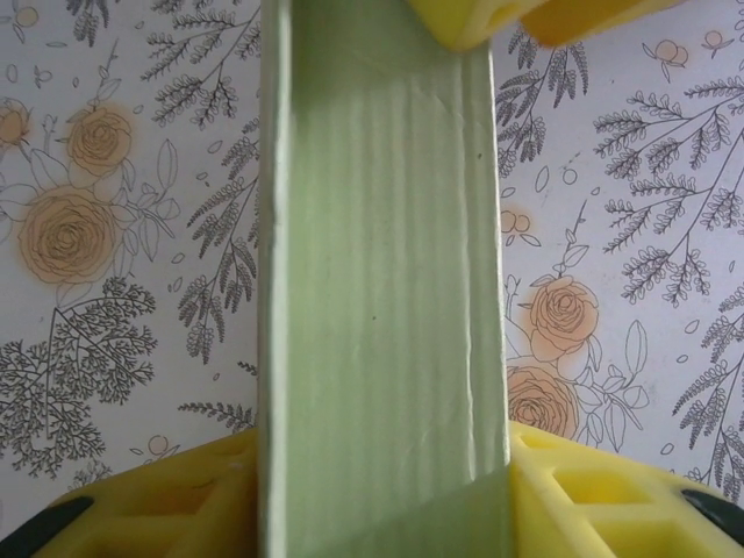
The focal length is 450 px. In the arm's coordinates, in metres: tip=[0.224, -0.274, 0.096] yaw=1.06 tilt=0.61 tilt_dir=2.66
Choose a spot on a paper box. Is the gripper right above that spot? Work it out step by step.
Paper box: at (384, 267)
Spot straight below the gripper: (384, 445)
Offset right in the image ≈ 0.001 m
Offset up in the image ≈ 0.033 m
Image right, in the arm's axes = (cos(yaw), sin(yaw)) = (cos(1.06), sin(1.06)) = (0.489, 0.872)
Image up, in the arm's axes = (-sin(yaw), cos(yaw)) = (-0.872, 0.489)
Move = offset right × image right + offset up × image up = 0.001 × (0.489, 0.872) + 0.033 × (-0.872, 0.489) = (-0.028, 0.017) m
New position = tip + move = (0.224, -0.274) + (-0.028, 0.017) = (0.196, -0.257) m
Distance to move = √((-0.028)² + 0.017²) = 0.033 m
Lined up (within 0.02 m)? 0.033 ≥ 0.02, so no
